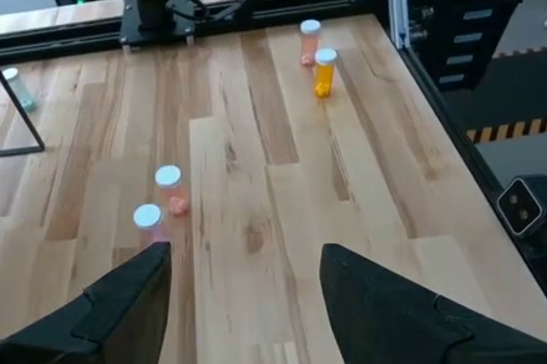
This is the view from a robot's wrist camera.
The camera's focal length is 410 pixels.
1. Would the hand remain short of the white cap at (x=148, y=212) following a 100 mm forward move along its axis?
yep
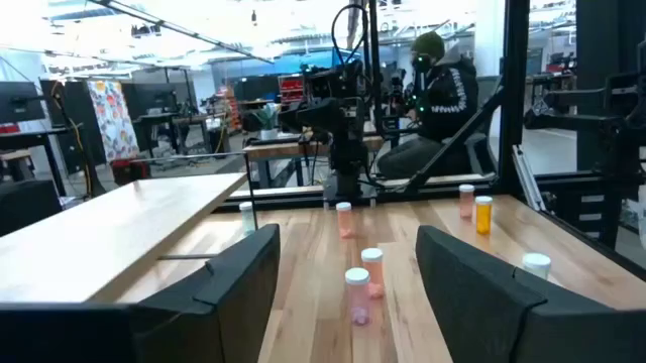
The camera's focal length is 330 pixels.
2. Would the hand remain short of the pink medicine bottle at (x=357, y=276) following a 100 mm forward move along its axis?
yep
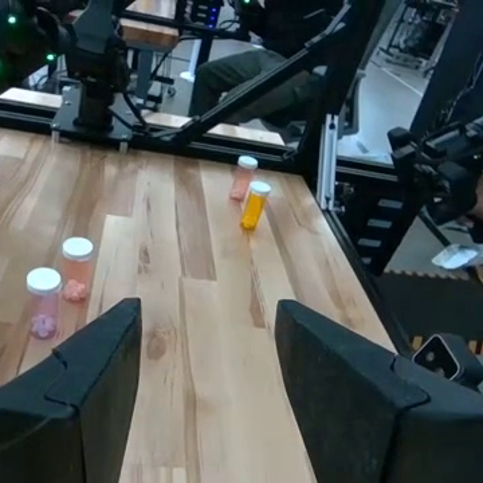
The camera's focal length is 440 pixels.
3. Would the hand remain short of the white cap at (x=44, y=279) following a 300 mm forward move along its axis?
nope
